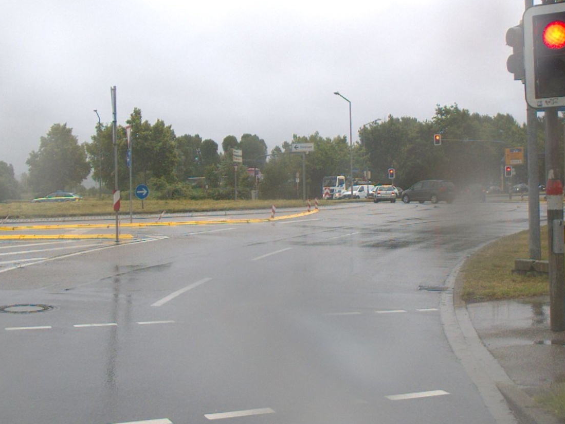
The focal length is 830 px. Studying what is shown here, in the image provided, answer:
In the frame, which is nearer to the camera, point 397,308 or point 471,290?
point 397,308

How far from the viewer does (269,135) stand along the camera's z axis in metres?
45.7

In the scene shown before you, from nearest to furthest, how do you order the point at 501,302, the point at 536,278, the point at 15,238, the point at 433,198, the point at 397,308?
the point at 397,308, the point at 501,302, the point at 536,278, the point at 15,238, the point at 433,198

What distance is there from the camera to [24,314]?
377 inches

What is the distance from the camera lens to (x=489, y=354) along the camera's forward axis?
7.65 m

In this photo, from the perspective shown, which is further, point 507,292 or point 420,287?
point 420,287

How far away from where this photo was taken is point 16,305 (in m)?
10.1

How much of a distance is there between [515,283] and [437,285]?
125 cm

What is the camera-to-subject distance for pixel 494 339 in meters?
8.22

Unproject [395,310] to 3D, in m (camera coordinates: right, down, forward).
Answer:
(1.38, 1.14, 10.21)

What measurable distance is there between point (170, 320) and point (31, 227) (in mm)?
18064

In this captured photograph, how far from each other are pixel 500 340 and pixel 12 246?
1378 cm

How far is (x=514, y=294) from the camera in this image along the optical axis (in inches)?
434

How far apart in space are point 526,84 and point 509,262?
648 cm

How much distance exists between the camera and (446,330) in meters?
8.99

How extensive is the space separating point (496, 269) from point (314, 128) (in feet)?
106

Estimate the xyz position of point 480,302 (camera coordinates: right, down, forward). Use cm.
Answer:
(253, 110, 1071)

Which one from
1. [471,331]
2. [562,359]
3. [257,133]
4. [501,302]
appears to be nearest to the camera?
[562,359]

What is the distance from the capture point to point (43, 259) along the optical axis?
16228mm

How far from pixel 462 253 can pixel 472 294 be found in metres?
6.23

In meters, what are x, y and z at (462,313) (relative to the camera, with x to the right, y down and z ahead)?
(2.12, 1.13, 9.89)

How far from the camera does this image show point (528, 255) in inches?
616

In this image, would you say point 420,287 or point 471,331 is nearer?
point 471,331
